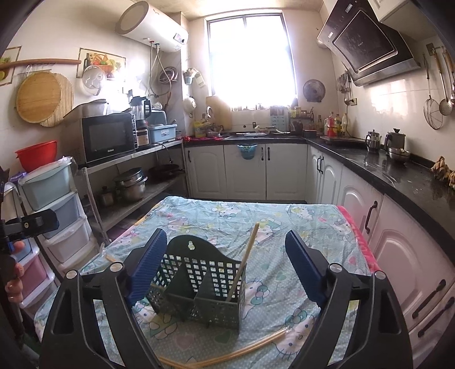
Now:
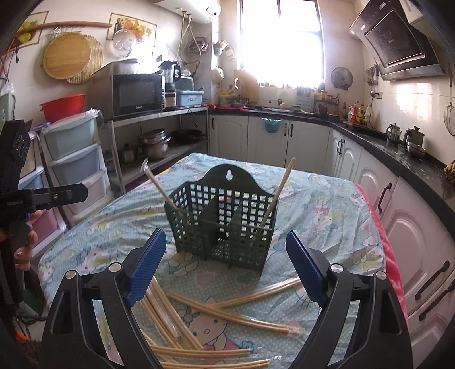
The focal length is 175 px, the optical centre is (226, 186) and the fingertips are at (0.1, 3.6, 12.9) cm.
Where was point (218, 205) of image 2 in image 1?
[187, 271]
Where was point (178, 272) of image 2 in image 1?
[159, 335]
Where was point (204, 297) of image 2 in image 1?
[185, 357]
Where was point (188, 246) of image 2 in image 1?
[165, 309]
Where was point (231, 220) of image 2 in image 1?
[202, 285]
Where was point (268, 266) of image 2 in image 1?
[246, 323]
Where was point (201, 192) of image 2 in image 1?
[168, 260]
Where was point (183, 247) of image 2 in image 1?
[161, 310]
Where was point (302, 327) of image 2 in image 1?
out of view
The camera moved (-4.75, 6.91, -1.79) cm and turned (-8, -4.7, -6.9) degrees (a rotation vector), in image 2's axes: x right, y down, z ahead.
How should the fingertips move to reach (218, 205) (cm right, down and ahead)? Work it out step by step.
Same point in image 1: (187, 271)
Lens distortion: too large to triangulate
Depth by eye ≈ 32.5 cm
Right of the camera = (x - centre x) · depth / focal length = (218 - 226) · 32.5 / 175 = -1.5 cm
Down from the camera = (y - centre y) · depth / focal length = (205 - 186) · 32.5 / 175 = 3.5 cm
Offset = (right, down, depth) - fingertips = (-1.5, 3.5, 32.5) - (0.1, 3.6, 12.9) = (-1.6, -0.1, 19.6) cm
Between the fingers? no
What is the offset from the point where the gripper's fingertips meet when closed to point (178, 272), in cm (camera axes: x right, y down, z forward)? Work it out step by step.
Same point in image 1: (159, 335)
Lens distortion: too large to triangulate
Depth by eye ≈ 27.5 cm
Right of the camera ≈ -8.4 cm
Down from the camera ≈ 15.3 cm
Offset = (right, down, depth) - fingertips = (-8.4, 15.3, 27.5) - (0.1, 3.6, 12.9) = (-8.5, 11.7, 14.6) cm
Between the fingers? no
